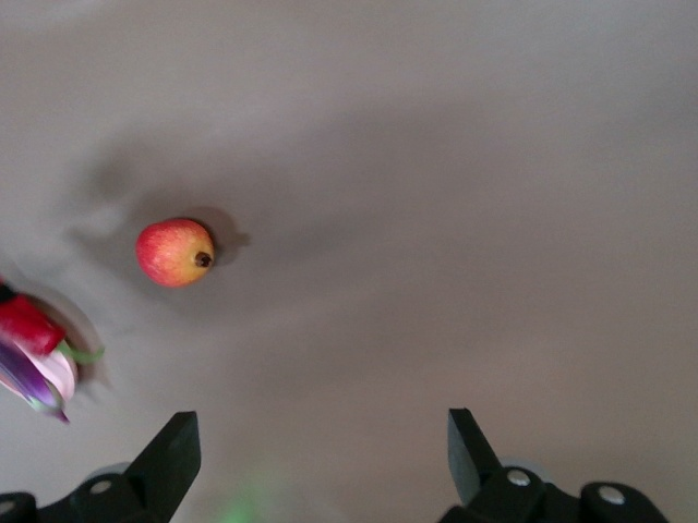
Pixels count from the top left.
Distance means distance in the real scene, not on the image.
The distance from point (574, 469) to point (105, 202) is 64.9 centimetres.
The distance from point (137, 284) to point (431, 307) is 38.0 centimetres.
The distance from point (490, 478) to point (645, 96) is 34.5 centimetres.
